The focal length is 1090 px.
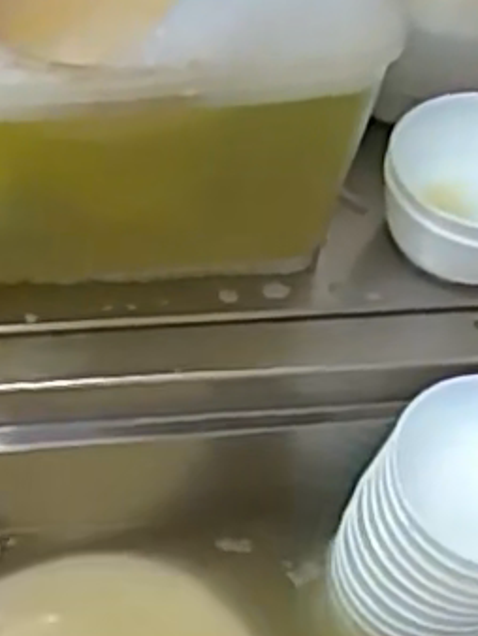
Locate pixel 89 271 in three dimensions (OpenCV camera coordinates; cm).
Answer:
(-8.3, -2.5, 59.9)

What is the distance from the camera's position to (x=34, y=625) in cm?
60.1

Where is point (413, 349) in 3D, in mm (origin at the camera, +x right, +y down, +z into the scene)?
(94, 18, 604)

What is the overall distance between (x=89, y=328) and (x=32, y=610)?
0.546 ft

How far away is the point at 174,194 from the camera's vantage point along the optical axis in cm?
55.5

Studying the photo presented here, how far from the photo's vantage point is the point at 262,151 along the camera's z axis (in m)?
0.537

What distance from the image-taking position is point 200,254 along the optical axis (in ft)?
1.987

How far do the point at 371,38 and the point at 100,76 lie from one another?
12.4cm

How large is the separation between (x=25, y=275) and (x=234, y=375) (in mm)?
126

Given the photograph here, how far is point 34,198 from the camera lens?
536mm

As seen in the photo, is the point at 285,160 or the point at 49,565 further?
the point at 49,565

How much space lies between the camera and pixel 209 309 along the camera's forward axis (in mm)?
605

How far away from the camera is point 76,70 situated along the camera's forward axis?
0.472 meters

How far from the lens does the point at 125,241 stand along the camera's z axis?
0.585 meters

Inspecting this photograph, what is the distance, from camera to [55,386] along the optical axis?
22.24 inches

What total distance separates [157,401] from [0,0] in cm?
22.6

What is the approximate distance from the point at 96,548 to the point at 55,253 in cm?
19.3

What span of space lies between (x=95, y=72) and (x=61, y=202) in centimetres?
8.8

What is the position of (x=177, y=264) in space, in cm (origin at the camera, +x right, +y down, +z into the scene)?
(-3.4, -2.9, 60.9)

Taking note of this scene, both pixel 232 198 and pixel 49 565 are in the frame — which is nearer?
pixel 232 198
